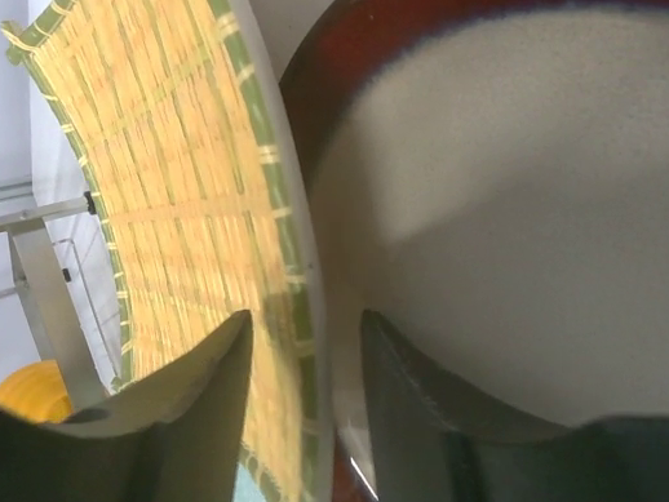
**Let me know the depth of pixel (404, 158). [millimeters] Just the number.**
132

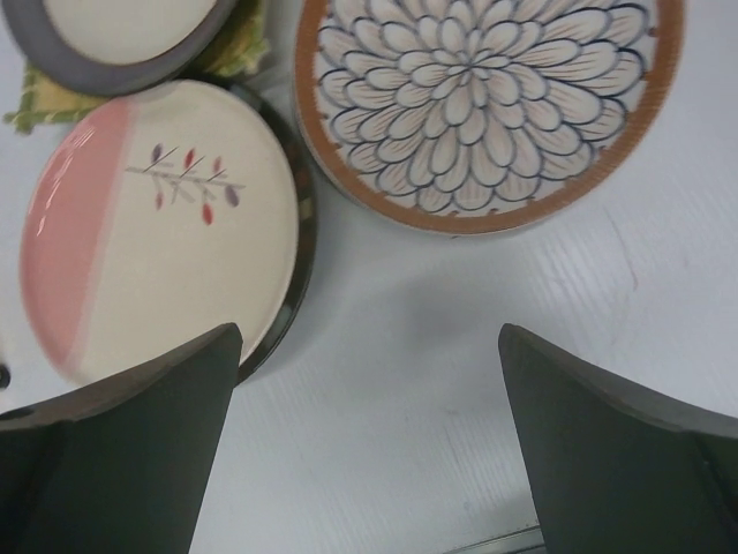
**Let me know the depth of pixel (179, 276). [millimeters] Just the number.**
279

